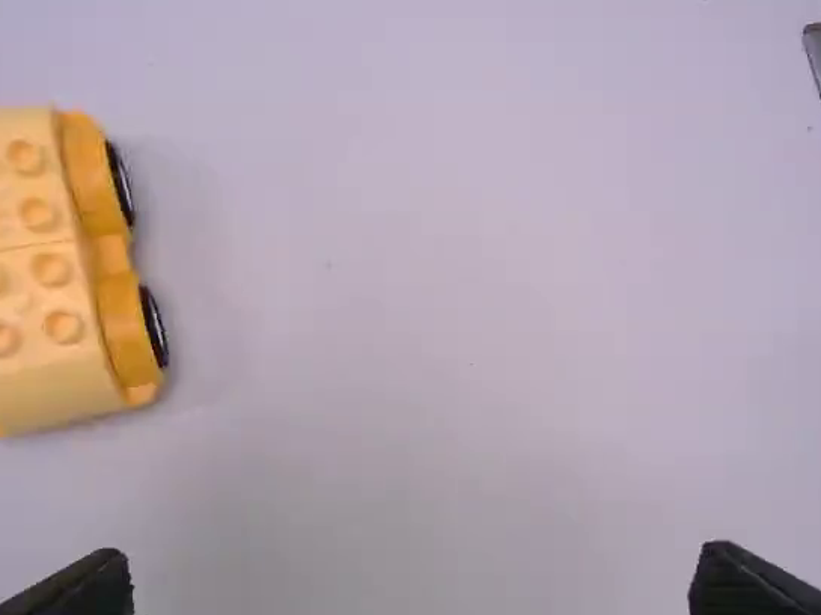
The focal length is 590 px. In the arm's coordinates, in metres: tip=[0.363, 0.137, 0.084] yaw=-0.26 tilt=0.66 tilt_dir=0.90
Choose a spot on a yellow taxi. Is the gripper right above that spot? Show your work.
Yellow taxi: pixel (33, 282)
Spot straight below the gripper: (316, 507)
Error right in the picture: about -0.082 m
Error up in the picture: about 0.065 m
Picture right, in the arm's axes = (cos(yaw), sin(yaw)) = (cos(-0.26), sin(-0.26)) = (0.966, -0.257)
Picture up, in the arm's axes = (-sin(yaw), cos(yaw)) = (0.257, 0.966)
Move = error right * picture right + error up * picture up = -0.082 * (0.966, -0.257) + 0.065 * (0.257, 0.966) = (-0.063, 0.084) m
Target = tip + move = (0.363, 0.137) + (-0.063, 0.084) = (0.300, 0.221) m
Length of the move = sqrt((-0.063)^2 + 0.084^2) = 0.105 m
Lined up (within 0.02 m)? 0.105 >= 0.02, so no
